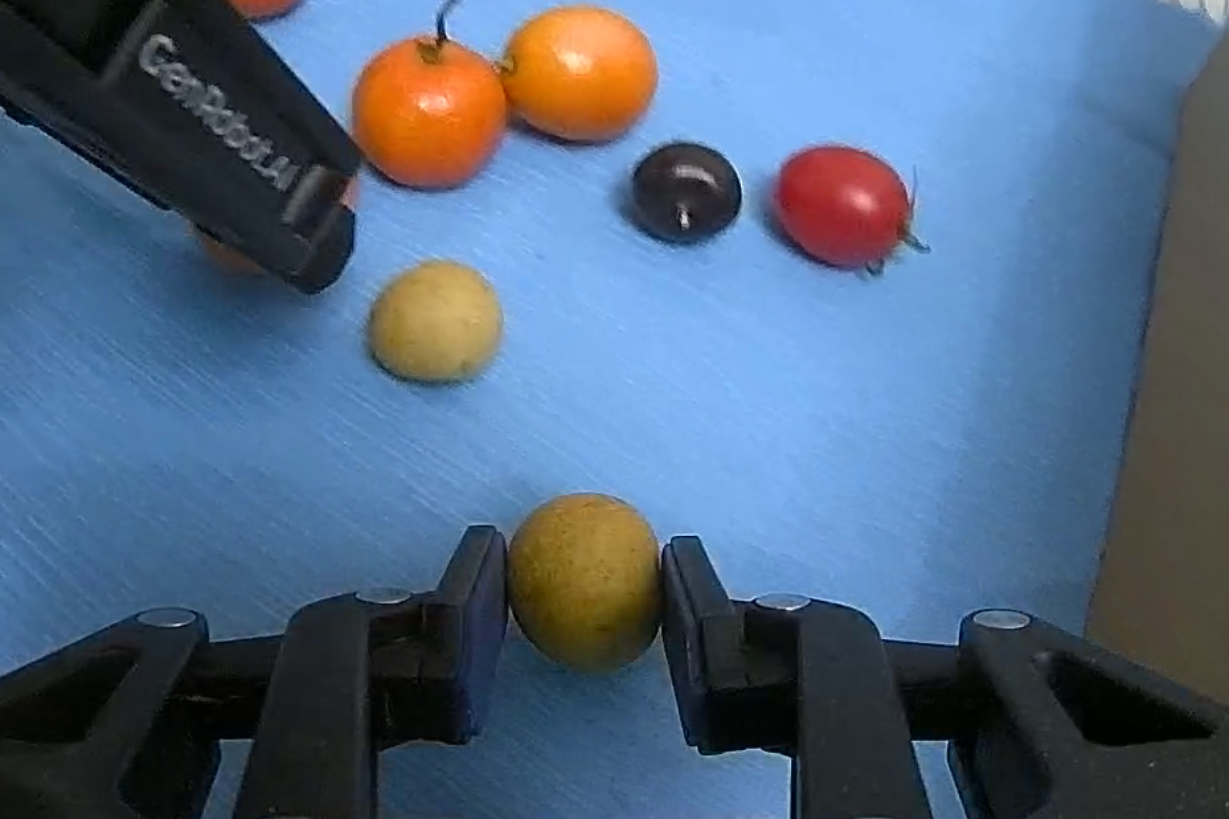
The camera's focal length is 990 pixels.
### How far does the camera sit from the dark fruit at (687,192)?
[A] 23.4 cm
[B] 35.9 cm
[A] 23.4 cm

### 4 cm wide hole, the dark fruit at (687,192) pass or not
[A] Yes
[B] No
[A] Yes

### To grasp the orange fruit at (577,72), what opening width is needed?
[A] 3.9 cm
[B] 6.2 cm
[A] 3.9 cm

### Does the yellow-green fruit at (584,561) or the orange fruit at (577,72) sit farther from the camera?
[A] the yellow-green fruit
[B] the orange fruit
[B] the orange fruit

